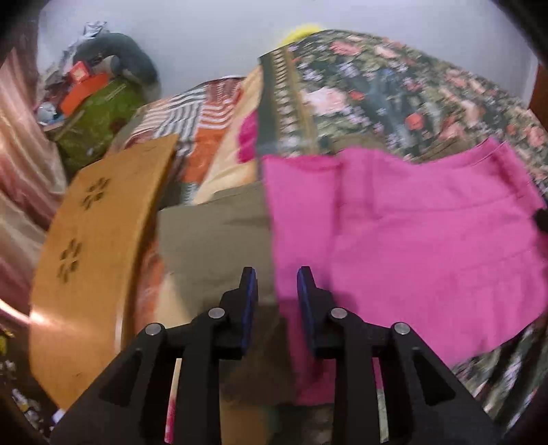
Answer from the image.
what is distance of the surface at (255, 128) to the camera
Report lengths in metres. 0.220
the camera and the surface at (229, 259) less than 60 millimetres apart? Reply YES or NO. NO.
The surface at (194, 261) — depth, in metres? 0.125
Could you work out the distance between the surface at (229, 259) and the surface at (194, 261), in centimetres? 2.3
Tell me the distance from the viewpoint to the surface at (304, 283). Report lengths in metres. 0.098
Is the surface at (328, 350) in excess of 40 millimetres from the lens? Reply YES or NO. YES.
